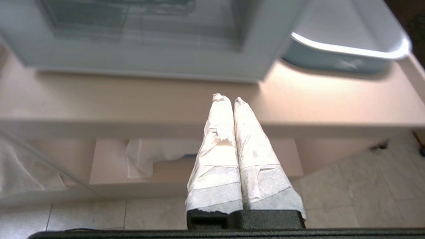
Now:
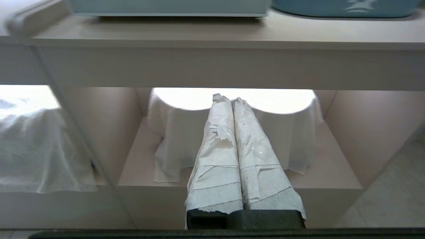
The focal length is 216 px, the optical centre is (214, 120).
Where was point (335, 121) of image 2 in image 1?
hidden
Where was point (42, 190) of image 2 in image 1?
[1, 194]
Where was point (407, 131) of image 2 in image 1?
[349, 152]
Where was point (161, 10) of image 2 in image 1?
[147, 70]
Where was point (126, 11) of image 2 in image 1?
[100, 68]
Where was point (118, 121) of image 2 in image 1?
hidden
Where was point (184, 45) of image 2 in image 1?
[177, 124]
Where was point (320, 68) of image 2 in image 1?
[300, 132]
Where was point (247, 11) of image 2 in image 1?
[244, 78]
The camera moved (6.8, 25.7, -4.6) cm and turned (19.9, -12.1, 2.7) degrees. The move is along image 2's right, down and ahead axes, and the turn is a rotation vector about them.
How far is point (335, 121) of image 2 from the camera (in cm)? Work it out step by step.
Match in image 1: hidden, so can't triangulate
Depth by eye ≈ 87.4 cm
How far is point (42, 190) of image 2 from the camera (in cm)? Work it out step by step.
Match in image 1: (1, 194)
Lens distortion: small
Without the rotation = (1, 194) rotated by (-19.9, 12.1, -2.7) degrees = (52, 280)
Disparity in y = 280 - 190 = 90 px
Pixels from centre = 280 - 120 = 160 px
Depth = (focal length · move down - pixels from centre · move ahead) / disparity = (216 · 25.7 - 160 · (-4.6)) / 90 = (5551.2 - (-736)) / 90 = 6287.2 / 90 = 69.9 cm
